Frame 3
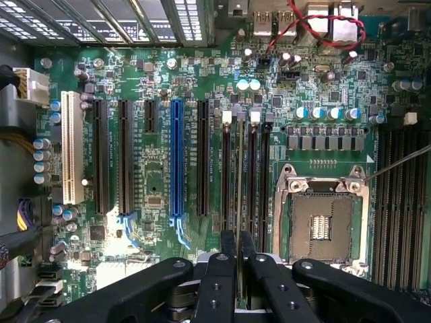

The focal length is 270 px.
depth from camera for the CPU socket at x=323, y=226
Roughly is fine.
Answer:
Close to 215 millimetres.
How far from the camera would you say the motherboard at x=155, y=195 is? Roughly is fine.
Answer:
It's 217 millimetres away.
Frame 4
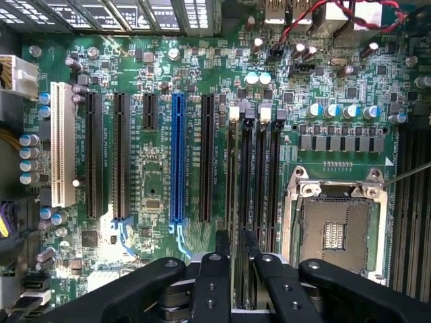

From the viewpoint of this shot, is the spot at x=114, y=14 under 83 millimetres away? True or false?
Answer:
false
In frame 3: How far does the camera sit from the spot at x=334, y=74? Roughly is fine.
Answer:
198 millimetres from the camera.
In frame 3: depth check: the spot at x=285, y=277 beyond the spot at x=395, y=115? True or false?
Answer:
false
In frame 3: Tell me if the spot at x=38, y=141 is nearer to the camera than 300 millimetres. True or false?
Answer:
true
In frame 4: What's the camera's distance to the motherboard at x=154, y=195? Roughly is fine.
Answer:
About 198 millimetres.
